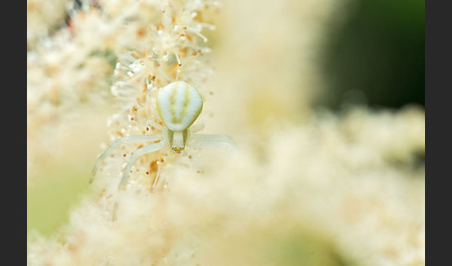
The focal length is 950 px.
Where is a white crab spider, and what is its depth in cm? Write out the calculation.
Position in the image: (172, 129)
Edge pixels: (90, 181), (202, 107)
Apparent span = √((202 - 90)² + (181 - 107)²) = 134 px
Physical span ≈ 1.7 cm
Distance = focal length · physical span / apparent span = 950 · 1.7 / 134 = 12.1 cm
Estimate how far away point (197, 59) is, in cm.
12.0
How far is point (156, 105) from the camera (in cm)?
11.7
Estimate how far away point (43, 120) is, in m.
0.132
